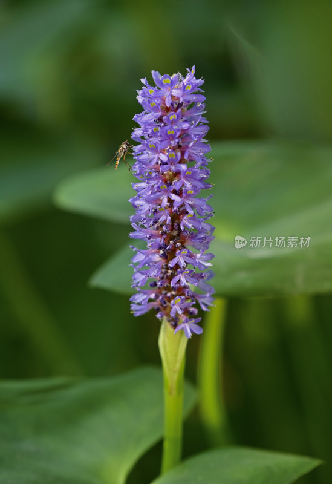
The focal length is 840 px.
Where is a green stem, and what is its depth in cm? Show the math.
Location: (173, 392)
Edges: (168, 323), (172, 467)
Size in pixels = √((172 − 168)² + (467 − 323)²) = 144 px
True size ≈ 4.7 cm
Depth = focal length × true size ÷ size in pixels = 840 × 4.7 ÷ 144 = 27.4 cm
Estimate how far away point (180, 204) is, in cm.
25.2
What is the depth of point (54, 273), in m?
0.564
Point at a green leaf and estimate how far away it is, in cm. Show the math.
Location: (98, 193)
Edges: (54, 193), (134, 193)
Size in pixels = 134 − 54 = 80 px
True size ≈ 4.0 cm
Depth = focal length × true size ÷ size in pixels = 840 × 4.0 ÷ 80 = 42.0 cm
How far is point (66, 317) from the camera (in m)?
0.538
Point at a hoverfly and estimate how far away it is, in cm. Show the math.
Location: (121, 153)
Edges: (115, 169), (127, 140)
Size in pixels = √((127 − 115)² + (169 − 140)²) = 31 px
True size ≈ 1.1 cm
Depth = focal length × true size ÷ size in pixels = 840 × 1.1 ÷ 31 = 29.8 cm
